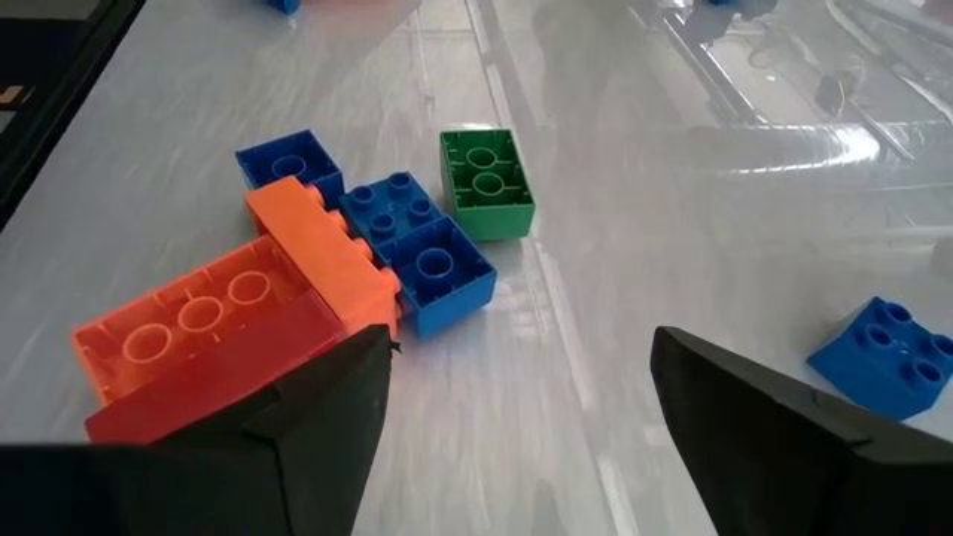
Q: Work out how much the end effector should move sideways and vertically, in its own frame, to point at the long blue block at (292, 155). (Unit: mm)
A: It's 85mm to the left and 29mm up.
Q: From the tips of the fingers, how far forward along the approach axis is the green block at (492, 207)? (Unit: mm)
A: 87mm from the fingertips.
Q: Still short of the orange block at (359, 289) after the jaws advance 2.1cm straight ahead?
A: Yes
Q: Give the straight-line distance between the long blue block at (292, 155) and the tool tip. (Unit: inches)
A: I'd put it at 5.4in.
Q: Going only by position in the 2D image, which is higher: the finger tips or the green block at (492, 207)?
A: The green block at (492, 207) is higher in the 2D image.
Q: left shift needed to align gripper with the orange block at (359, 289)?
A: Yes
